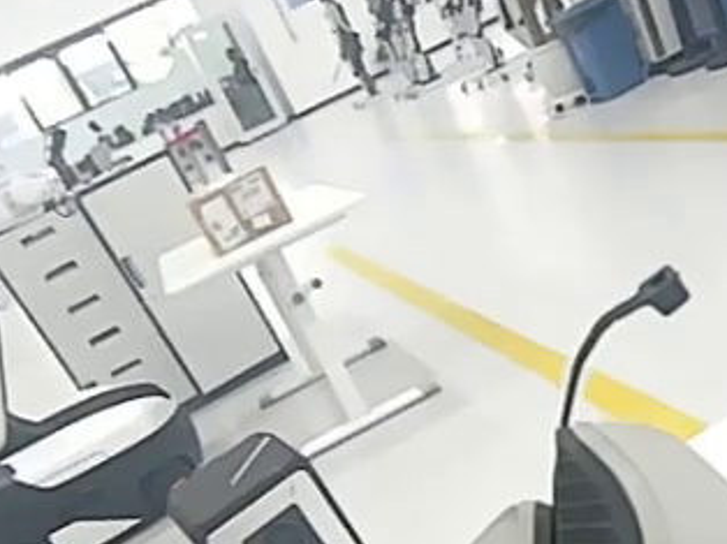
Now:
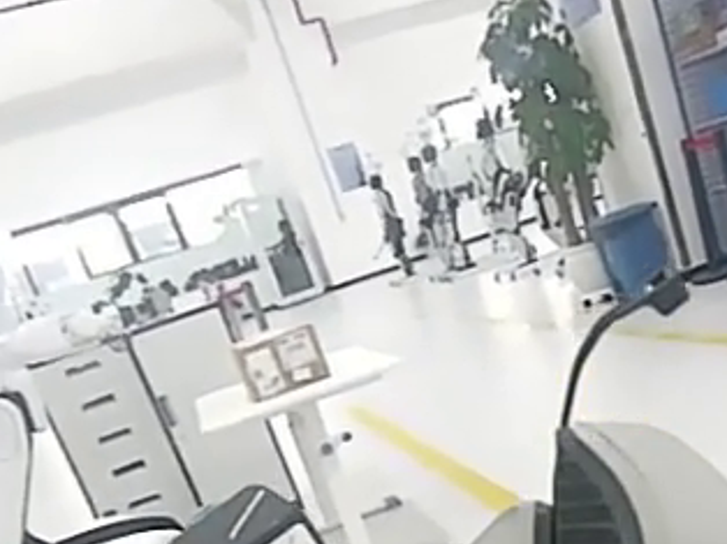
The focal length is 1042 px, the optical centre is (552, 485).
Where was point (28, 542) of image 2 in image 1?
[13, 423]
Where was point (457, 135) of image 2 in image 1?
out of view
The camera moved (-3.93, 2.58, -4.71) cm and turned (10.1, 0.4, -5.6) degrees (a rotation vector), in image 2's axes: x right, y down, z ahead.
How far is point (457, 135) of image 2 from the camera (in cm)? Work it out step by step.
Same point in image 1: out of view, so can't triangulate
Estimated depth ≈ 620.6 cm
